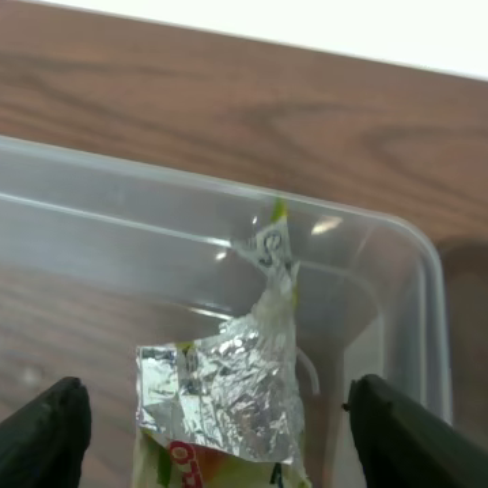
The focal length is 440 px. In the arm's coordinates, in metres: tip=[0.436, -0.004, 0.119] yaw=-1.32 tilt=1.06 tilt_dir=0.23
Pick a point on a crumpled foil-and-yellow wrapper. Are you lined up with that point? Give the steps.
Crumpled foil-and-yellow wrapper: pixel (227, 366)
Going straight down, the gripper lands at: (205, 444)
Gap right in the picture: about 0.006 m
Gap up in the picture: about 0.024 m
Picture right, in the arm's axes = (cos(yaw), sin(yaw)) = (cos(-1.32), sin(-1.32)) = (0.248, -0.969)
Picture up, in the arm's axes = (-sin(yaw), cos(yaw)) = (0.969, 0.248)
Move = gap right * picture right + gap up * picture up = 0.006 * (0.248, -0.969) + 0.024 * (0.969, 0.248) = (0.025, 0.000) m
Target = tip + move = (0.436, -0.004) + (0.025, 0.000) = (0.461, -0.004) m
Distance to move = sqrt(0.025^2 + 0.000^2) = 0.025 m
Lined up (within 0.02 m)? 0.025 >= 0.02, so no
